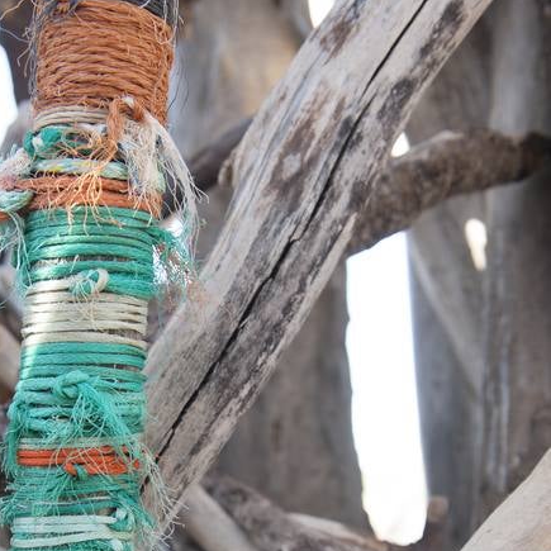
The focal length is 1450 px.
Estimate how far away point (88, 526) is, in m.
0.598
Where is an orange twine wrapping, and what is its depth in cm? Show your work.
Pixel: (103, 57)
Endpoints: (37, 58), (171, 56)
Size in the image = √((171 − 37)² + (58 − 56)²) = 134 px
Real size ≈ 5.7 cm
Distance from the camera = focal length × real size / size in the image = 1450 × 5.7 / 134 = 61.7 cm
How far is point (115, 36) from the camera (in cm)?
60.6
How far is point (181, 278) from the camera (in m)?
0.642
